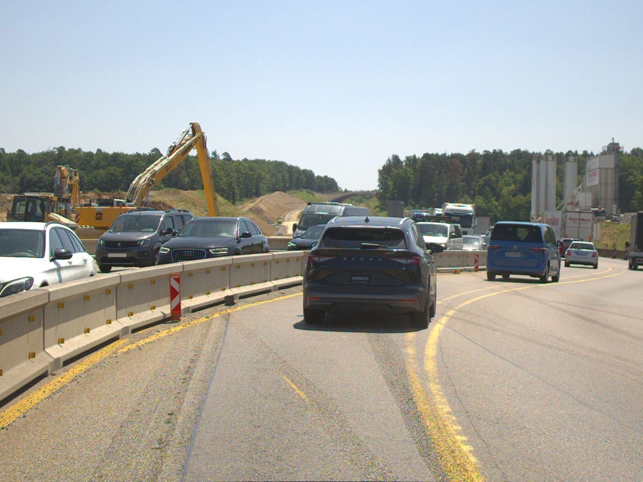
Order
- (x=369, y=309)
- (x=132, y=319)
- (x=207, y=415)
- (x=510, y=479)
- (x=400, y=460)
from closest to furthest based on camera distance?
(x=510, y=479), (x=400, y=460), (x=207, y=415), (x=132, y=319), (x=369, y=309)

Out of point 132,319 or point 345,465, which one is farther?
point 132,319

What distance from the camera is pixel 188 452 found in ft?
29.3

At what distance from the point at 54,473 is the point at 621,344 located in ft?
40.0

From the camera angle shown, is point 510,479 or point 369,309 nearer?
point 510,479

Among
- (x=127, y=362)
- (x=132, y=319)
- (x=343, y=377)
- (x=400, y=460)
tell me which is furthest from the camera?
(x=132, y=319)

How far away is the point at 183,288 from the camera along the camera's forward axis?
19983 mm

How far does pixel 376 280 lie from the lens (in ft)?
61.7

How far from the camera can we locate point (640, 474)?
8.53 meters

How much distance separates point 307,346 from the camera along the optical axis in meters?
16.6

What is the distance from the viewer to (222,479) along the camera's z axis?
26.1ft

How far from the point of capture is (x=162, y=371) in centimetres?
1344

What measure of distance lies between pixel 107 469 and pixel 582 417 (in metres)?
4.51

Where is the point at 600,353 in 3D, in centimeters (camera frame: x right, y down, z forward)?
(350, 140, 1732)

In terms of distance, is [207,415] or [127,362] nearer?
[207,415]

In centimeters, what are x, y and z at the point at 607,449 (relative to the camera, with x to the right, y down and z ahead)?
(198, 143, 951)

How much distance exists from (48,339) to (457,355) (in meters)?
5.26

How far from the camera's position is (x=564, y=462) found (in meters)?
8.93

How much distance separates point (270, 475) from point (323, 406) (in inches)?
124

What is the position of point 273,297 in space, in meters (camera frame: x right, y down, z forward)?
(-0.93, 1.08, 26.59)

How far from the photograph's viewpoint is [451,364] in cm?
1504

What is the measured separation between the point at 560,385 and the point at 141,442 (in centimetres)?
541

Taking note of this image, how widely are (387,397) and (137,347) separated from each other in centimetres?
482
